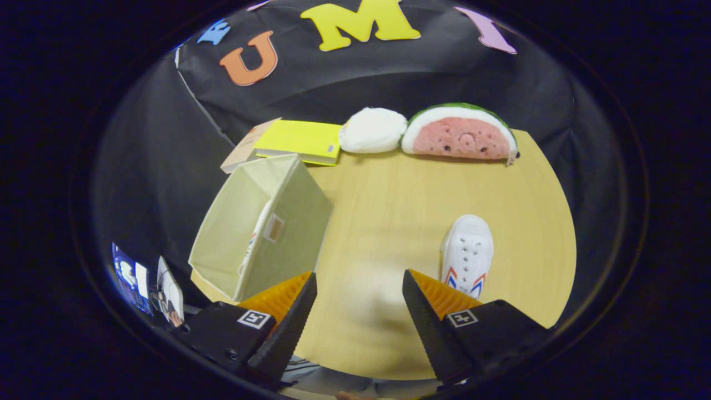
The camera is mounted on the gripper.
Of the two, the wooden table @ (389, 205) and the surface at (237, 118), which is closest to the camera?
The wooden table @ (389, 205)

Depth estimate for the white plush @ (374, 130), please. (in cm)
38.4cm

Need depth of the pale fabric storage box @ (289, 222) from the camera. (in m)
0.251m

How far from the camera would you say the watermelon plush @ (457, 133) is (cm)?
30.3cm

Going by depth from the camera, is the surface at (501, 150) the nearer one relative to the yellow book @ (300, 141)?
Yes

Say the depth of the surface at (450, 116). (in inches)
11.4in

